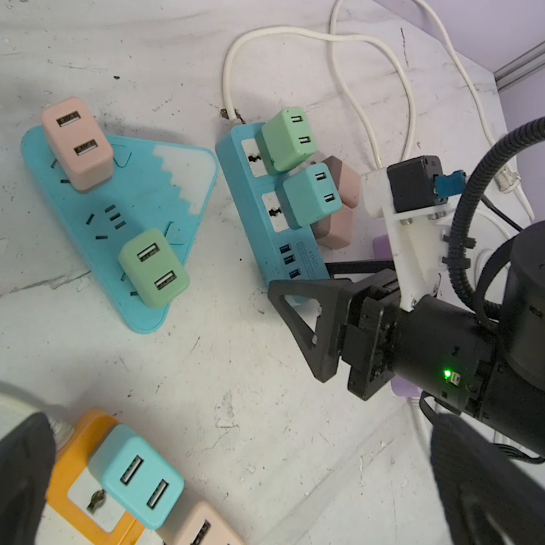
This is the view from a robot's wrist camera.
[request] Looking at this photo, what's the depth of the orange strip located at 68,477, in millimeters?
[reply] Approximately 209 mm.
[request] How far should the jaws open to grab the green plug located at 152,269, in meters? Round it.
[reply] It's about 0.03 m across.
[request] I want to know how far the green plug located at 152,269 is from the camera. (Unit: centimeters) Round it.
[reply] That's 22 cm.
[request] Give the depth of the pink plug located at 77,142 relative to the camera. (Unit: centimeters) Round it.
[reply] Around 22 cm.
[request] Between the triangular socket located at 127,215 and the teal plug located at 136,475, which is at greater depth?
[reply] It's the triangular socket.
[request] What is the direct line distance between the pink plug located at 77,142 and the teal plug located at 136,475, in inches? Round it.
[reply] I get 7 in.
